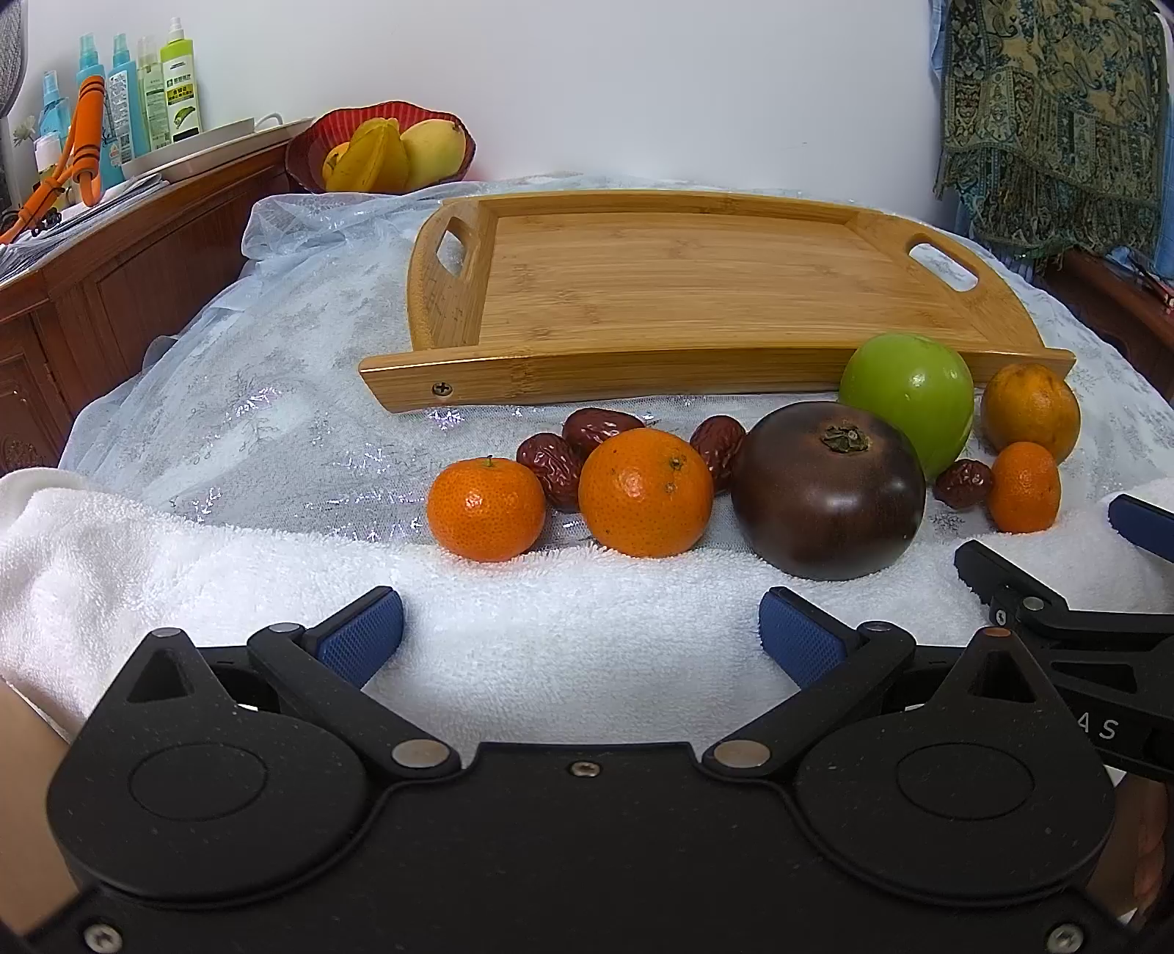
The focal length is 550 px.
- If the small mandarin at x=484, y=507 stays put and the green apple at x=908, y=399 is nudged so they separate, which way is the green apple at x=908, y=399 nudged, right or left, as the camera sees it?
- right
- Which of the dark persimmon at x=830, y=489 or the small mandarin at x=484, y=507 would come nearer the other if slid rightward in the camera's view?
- the small mandarin
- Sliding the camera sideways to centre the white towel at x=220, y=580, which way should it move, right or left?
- left
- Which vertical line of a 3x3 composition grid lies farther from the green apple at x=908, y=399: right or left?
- left
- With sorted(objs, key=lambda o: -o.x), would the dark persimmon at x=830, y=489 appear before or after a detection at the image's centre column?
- before
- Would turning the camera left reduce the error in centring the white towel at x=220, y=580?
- yes
